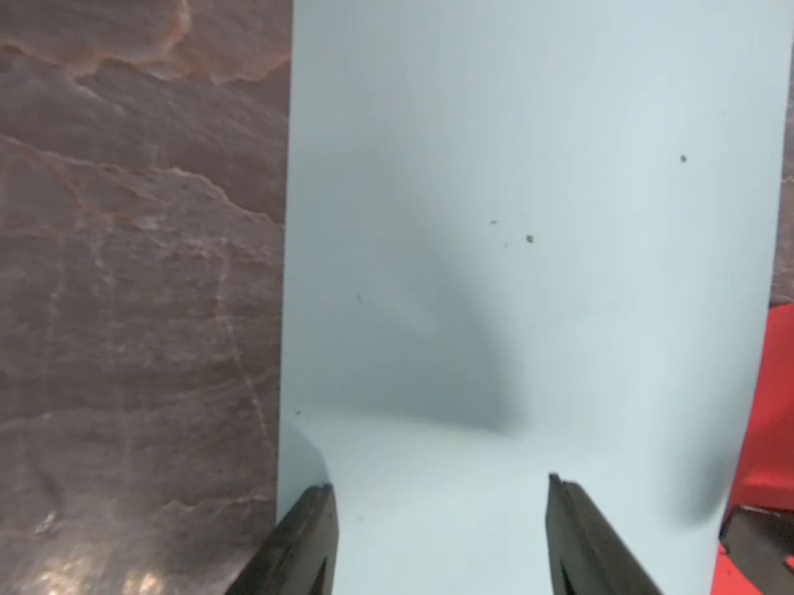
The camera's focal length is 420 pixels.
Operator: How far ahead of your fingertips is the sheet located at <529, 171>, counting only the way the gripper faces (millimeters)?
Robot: Around 44 mm.
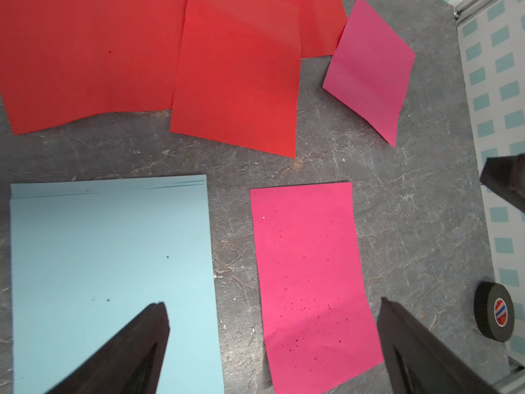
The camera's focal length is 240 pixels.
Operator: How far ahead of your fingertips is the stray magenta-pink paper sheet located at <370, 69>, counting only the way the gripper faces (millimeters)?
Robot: Around 353 mm.
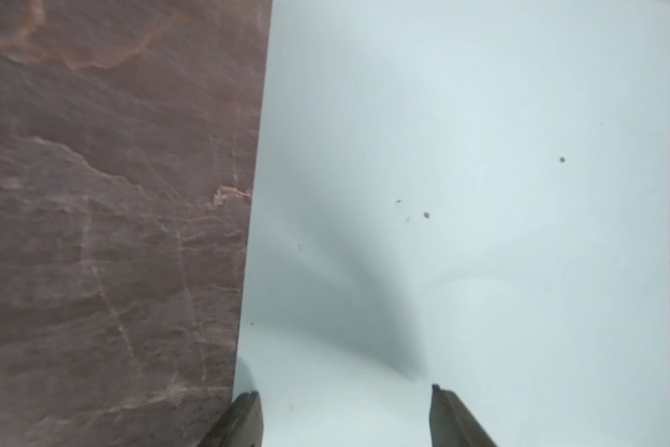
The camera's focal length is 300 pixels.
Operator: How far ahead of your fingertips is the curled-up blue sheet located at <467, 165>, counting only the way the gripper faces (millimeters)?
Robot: Around 42 mm.
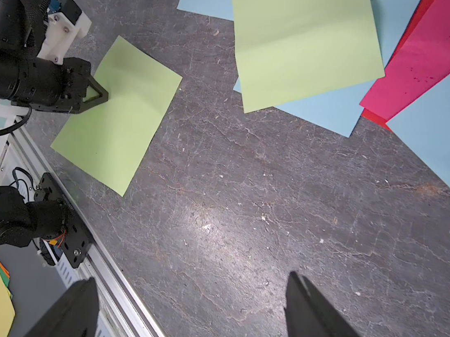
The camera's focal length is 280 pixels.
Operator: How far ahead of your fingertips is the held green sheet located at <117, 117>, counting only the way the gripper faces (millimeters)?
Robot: Around 396 mm.
